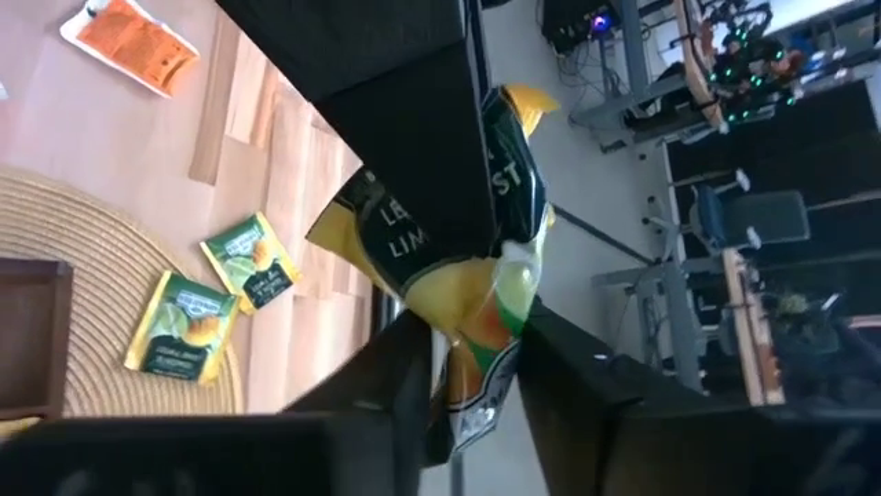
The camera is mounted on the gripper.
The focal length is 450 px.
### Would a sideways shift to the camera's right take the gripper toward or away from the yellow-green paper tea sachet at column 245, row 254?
away from

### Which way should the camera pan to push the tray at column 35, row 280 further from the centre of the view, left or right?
right

